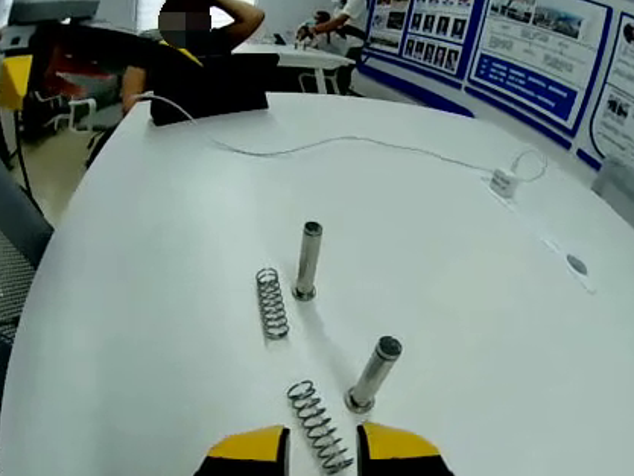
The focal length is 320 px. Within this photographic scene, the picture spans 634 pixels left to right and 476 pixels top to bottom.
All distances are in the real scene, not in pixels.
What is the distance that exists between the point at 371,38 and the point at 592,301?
4552mm

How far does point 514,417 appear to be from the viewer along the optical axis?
15.6cm

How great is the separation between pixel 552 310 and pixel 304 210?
0.267m

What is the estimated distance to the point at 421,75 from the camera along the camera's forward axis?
300.8 centimetres

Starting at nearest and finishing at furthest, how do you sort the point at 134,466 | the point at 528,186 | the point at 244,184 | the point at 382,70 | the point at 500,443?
the point at 134,466, the point at 500,443, the point at 244,184, the point at 528,186, the point at 382,70

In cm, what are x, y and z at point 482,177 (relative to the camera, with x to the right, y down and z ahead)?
(27.7, -11.0, 48.5)

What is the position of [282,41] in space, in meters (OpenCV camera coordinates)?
(-0.370, -2.073, 2.900)

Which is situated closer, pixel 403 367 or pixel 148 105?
pixel 403 367

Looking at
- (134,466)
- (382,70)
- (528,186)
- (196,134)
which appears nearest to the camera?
(134,466)

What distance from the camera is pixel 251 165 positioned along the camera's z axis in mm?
383

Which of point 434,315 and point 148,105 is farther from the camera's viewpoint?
point 148,105

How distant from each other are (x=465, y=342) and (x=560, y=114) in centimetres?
232.8

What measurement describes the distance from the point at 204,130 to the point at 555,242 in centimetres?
55.6

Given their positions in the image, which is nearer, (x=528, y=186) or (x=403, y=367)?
(x=403, y=367)

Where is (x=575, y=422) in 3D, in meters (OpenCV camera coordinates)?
(0.195, 0.130, 0.150)

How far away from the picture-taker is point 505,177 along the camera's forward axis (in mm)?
415

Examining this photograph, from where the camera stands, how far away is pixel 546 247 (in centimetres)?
34.1

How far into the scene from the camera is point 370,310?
22.0 centimetres

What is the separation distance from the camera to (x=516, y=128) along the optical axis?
2.044 m

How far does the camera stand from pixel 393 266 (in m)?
0.261

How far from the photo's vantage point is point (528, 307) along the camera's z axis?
0.244m

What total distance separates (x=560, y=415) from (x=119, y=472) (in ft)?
0.936

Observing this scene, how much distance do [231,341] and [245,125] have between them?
415mm
